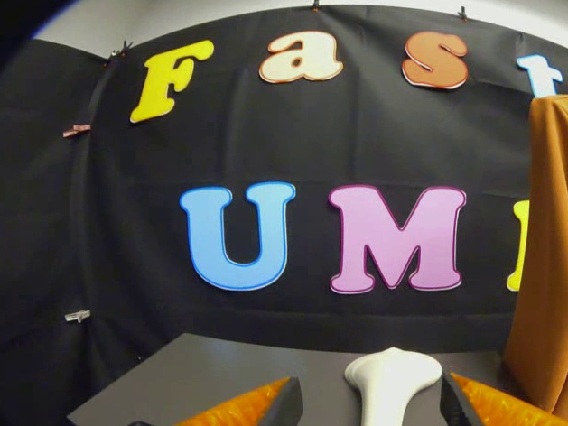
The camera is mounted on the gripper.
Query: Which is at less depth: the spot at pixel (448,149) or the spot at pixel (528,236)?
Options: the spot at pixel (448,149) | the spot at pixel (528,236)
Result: the spot at pixel (528,236)
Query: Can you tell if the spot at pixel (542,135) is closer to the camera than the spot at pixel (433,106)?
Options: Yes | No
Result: Yes
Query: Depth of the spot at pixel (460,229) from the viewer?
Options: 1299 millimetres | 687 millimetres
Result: 687 millimetres
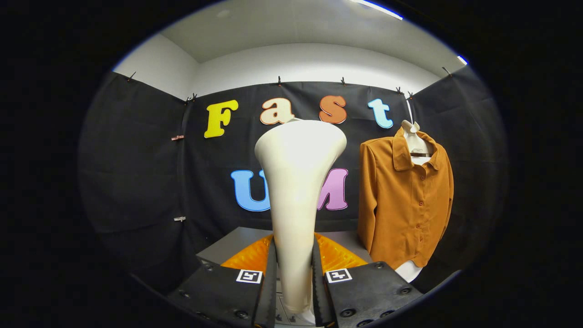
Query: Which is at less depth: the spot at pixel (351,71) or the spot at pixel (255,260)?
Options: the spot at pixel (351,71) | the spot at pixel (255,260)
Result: the spot at pixel (255,260)
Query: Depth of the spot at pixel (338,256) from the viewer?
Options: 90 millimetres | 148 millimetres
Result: 90 millimetres
